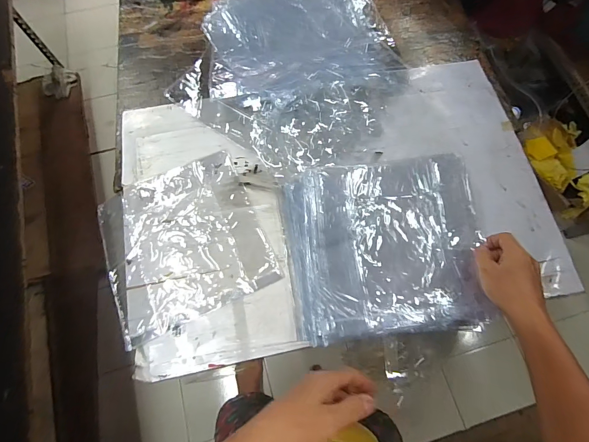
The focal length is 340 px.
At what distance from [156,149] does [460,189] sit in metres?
0.520

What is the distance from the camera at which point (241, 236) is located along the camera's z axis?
55.1cm

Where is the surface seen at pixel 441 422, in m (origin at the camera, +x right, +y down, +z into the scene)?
(0.511, 0.695, 1.237)

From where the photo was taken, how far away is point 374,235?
1.723 ft

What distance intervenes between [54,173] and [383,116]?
1.445 meters

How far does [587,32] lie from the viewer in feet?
3.961

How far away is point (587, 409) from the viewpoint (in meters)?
0.342

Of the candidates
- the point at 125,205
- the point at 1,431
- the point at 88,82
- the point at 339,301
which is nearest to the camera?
the point at 339,301

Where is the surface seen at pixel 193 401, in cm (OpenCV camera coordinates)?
(-35.8, 63.2, 124.9)

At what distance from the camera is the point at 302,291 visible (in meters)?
0.515

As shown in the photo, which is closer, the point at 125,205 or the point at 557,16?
the point at 125,205

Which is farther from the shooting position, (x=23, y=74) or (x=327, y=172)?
(x=23, y=74)

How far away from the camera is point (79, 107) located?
62.14 inches

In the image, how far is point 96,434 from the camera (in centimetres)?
121.4

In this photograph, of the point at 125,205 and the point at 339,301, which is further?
the point at 125,205

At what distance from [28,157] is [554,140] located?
6.958 feet

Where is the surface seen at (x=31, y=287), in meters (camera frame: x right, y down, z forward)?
(-0.960, 0.237, 1.256)

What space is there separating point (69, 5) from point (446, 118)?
90.28 inches

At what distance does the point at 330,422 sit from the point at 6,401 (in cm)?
88.8

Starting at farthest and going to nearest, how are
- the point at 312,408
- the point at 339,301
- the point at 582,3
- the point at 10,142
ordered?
the point at 582,3 → the point at 10,142 → the point at 339,301 → the point at 312,408

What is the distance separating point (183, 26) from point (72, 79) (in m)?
1.275

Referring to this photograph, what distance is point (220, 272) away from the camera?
537 millimetres

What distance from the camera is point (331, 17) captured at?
649mm
